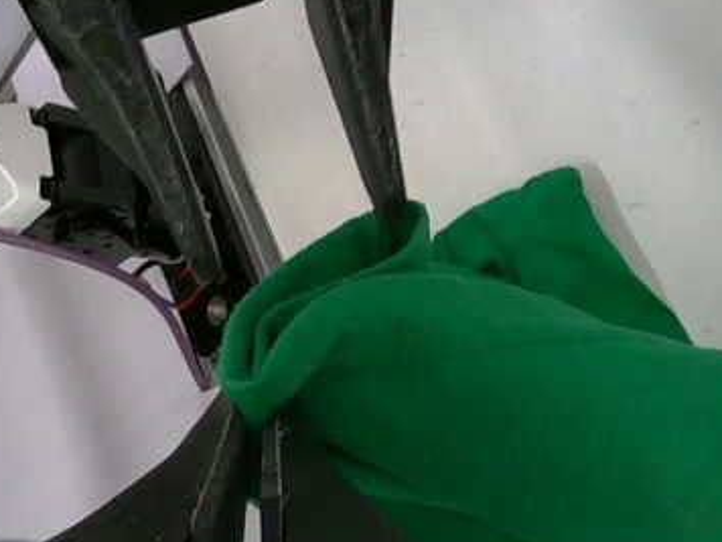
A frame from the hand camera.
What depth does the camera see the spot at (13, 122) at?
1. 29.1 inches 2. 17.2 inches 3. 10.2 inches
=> 2. 17.2 inches
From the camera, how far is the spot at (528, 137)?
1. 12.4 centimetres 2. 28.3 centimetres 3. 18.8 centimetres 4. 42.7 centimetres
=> 4. 42.7 centimetres
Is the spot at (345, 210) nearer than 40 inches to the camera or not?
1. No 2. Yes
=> 2. Yes
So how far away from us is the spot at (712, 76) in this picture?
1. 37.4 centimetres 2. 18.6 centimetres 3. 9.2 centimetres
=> 1. 37.4 centimetres
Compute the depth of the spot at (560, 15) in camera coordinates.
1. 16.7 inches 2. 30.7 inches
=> 1. 16.7 inches
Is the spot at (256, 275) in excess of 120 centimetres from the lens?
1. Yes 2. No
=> 2. No
